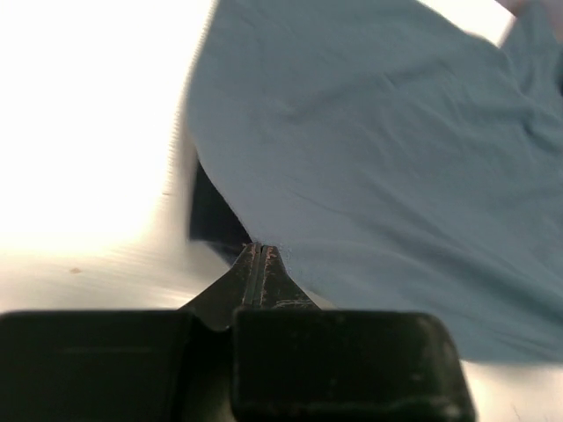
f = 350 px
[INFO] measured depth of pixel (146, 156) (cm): 31.8
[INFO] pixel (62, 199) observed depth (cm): 29.3
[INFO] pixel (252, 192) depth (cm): 33.5
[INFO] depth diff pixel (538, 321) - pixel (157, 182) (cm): 17.0
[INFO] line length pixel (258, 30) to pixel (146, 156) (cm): 17.7
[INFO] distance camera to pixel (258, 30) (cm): 35.8
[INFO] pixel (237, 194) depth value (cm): 32.8
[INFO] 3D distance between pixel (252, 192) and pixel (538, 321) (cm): 46.5
